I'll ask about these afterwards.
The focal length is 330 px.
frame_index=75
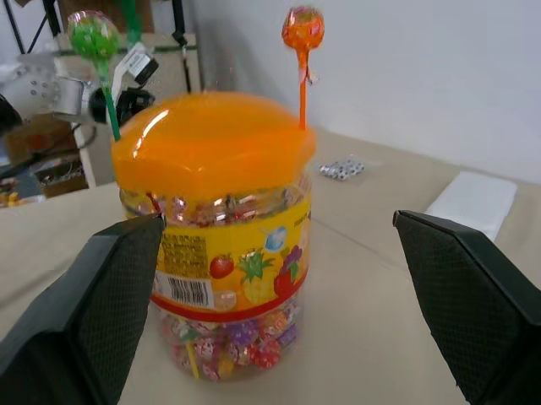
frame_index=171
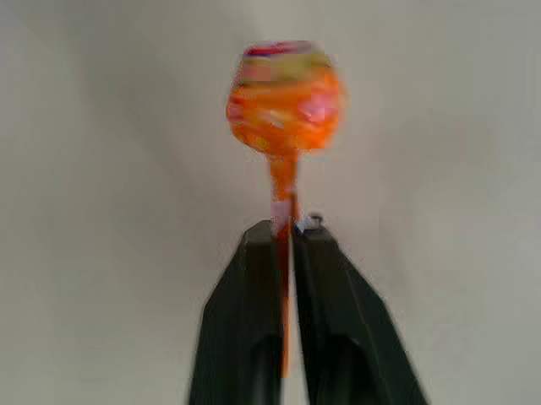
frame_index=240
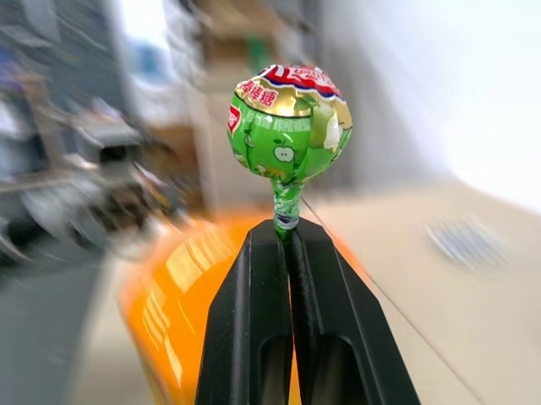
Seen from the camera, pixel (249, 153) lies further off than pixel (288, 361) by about 2 cm.
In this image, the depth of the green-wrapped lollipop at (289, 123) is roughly 8 cm.
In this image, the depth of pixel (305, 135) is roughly 8 cm.
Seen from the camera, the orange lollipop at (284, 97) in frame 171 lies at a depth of 8 cm.
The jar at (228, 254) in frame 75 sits 21 cm from the camera.
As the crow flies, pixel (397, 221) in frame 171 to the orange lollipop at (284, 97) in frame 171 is 6 cm.
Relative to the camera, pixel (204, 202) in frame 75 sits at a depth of 20 cm.
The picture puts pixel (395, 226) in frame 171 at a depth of 11 cm.
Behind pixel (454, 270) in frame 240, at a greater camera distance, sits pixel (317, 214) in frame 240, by 22 cm.
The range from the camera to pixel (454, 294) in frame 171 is 11 cm.
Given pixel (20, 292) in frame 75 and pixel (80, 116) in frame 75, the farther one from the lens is pixel (80, 116) in frame 75.
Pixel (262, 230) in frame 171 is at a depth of 9 cm.
